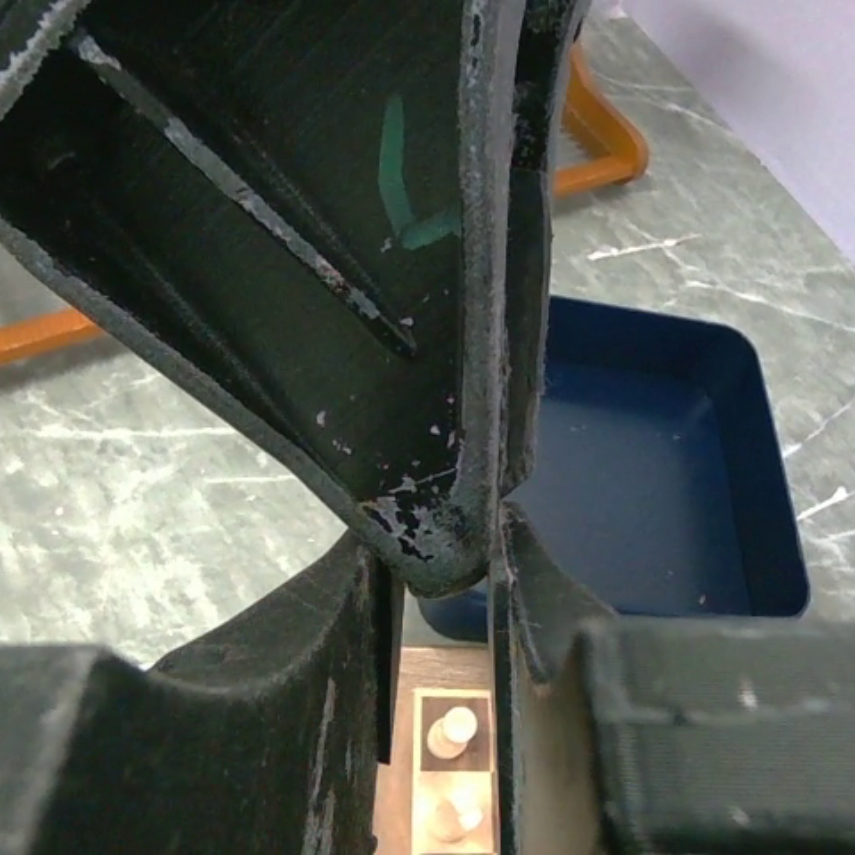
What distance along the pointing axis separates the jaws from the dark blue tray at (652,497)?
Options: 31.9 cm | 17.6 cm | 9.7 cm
17.6 cm
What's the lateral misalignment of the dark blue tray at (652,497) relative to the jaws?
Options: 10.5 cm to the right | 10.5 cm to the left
10.5 cm to the right
